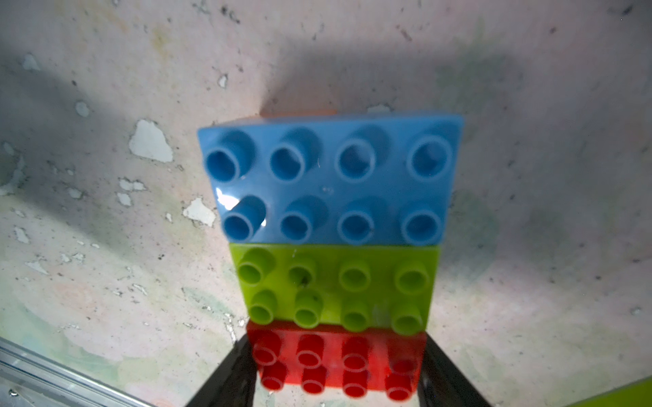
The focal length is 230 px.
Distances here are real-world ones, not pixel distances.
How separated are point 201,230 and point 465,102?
0.434 ft

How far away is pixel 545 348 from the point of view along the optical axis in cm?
12.1

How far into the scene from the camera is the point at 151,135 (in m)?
0.10

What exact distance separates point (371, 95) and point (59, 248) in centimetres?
20.6

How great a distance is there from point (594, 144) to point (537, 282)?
0.191 ft

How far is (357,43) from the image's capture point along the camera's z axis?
0.08 m

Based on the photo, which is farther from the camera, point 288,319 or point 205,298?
point 205,298

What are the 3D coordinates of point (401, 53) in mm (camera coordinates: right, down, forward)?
(25, -50, 79)

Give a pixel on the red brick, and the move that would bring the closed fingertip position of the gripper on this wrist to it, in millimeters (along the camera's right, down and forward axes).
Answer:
(339,363), offset (3, 2, -12)

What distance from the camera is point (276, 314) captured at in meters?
0.08

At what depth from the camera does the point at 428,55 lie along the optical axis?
0.08 metres

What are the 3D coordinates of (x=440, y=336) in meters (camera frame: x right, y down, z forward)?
(0.062, 0.066, 0.128)

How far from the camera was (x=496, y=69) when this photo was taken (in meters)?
0.08

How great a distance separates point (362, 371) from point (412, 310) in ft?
0.11

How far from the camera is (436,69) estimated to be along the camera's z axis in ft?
0.26

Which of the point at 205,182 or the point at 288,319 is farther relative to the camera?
the point at 205,182

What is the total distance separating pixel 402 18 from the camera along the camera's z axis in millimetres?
75

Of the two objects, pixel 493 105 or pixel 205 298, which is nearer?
pixel 493 105
